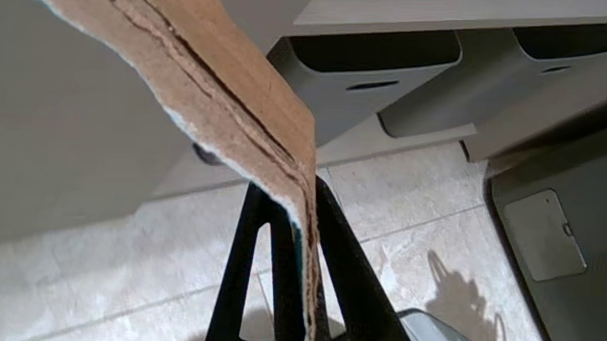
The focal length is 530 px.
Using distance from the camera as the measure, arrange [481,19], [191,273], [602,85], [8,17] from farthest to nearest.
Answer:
[602,85], [191,273], [481,19], [8,17]

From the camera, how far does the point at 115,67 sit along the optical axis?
1.129ft

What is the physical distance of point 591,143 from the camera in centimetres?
97.9

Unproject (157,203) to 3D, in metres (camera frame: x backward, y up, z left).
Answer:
(-0.783, -0.051, 0.224)

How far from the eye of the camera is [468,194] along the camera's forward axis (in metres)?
1.128

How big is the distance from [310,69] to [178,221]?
0.352 metres

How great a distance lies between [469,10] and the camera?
54.6cm

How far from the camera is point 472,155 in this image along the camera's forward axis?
117.4 centimetres

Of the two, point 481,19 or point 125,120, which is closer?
point 125,120

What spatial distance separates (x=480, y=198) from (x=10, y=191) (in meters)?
0.920

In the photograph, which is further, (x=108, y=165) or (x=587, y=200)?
(x=587, y=200)

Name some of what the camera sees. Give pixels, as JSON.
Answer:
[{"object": "cardboard", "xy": [177, 28]}]

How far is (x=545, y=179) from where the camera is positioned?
1042 millimetres

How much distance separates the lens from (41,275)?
2.164ft

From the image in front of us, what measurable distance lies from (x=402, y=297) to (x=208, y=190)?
0.397 meters

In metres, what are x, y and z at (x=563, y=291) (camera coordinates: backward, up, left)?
(-1.051, -0.232, -0.485)

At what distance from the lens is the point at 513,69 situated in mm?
810

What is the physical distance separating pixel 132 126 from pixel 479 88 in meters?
0.592
